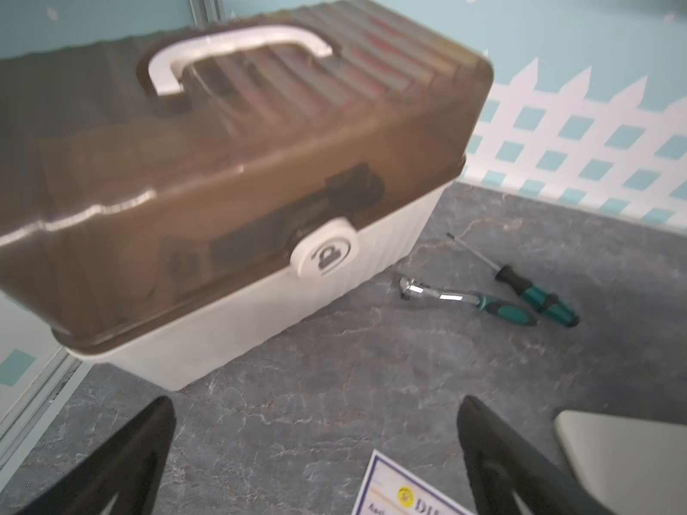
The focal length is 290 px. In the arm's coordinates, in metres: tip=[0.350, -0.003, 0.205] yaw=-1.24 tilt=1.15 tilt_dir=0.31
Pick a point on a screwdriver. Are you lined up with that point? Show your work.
Screwdriver: at (546, 303)
Going straight down, the gripper lands at: (303, 466)
Error right in the picture ≈ 0.265 m
Error up in the picture ≈ 0.135 m
Picture right, in the arm's axes = (cos(yaw), sin(yaw)) = (cos(-1.24), sin(-1.24)) = (0.325, -0.946)
Picture up, in the arm's axes = (-sin(yaw), cos(yaw)) = (0.946, 0.325)
Move = error right * picture right + error up * picture up = 0.265 * (0.325, -0.946) + 0.135 * (0.946, 0.325) = (0.214, -0.207) m
New position = tip + move = (0.350, -0.003) + (0.214, -0.207) = (0.564, -0.210) m
Distance to move = sqrt(0.214^2 + (-0.207)^2) = 0.298 m
Lined up (within 0.02 m)? 0.298 >= 0.02, so no
